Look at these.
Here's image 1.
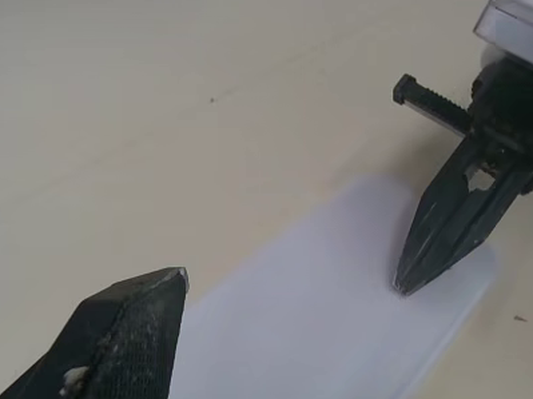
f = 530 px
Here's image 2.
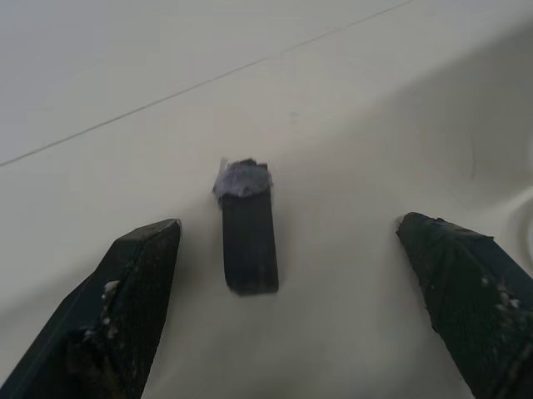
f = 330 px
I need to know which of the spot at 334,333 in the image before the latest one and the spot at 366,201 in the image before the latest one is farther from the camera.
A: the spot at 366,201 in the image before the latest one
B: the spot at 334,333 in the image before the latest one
A
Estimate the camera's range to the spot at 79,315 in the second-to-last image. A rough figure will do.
3 in
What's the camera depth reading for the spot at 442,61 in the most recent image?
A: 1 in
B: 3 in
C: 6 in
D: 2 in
C
